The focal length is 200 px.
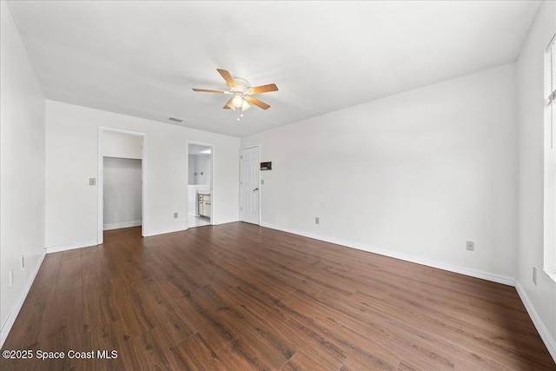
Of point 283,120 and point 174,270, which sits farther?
point 283,120

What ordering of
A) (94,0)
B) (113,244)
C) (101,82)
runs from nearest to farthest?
1. (94,0)
2. (101,82)
3. (113,244)

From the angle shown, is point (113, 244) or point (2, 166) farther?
point (113, 244)

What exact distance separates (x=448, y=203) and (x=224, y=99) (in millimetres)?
3527

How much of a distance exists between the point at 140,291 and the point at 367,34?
335 cm

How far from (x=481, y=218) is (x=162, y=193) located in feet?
18.0

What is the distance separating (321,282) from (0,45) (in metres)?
3.43

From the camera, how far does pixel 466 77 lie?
2.48m

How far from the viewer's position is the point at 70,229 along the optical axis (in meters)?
3.45

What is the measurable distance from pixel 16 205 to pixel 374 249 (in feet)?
14.2

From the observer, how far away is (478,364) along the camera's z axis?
1.28m

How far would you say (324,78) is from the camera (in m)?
2.57

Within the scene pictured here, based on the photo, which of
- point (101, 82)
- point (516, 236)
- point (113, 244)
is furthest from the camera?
point (113, 244)

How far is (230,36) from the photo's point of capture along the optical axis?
5.96ft

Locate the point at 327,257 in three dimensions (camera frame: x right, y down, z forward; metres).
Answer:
(0.78, 1.12, 3.09)

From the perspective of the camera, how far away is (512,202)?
2227mm

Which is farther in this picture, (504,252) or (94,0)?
(504,252)

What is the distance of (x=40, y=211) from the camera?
9.34 feet

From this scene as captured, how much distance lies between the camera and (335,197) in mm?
3781

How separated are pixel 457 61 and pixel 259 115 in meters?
2.94

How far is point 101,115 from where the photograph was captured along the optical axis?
3.75 meters

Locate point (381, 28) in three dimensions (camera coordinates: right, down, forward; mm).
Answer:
(900, -1364, 1724)

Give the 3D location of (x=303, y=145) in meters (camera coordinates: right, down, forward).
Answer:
(0.56, -0.87, 4.34)
